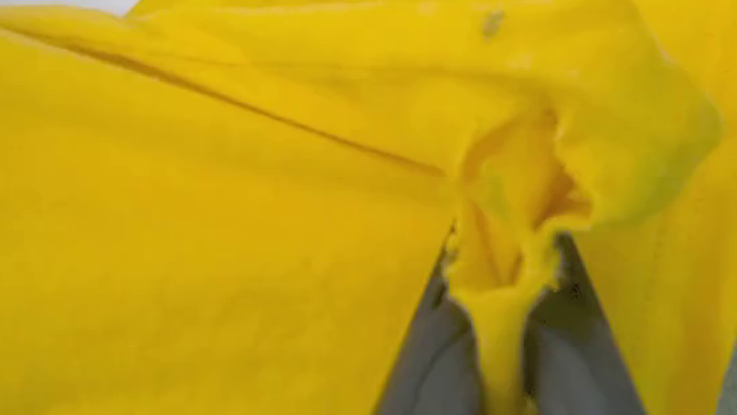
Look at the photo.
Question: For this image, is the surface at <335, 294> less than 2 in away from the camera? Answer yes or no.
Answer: no

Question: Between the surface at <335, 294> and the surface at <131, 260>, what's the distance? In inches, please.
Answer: around 1.8 in

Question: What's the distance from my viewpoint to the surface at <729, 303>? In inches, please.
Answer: around 4.2 in

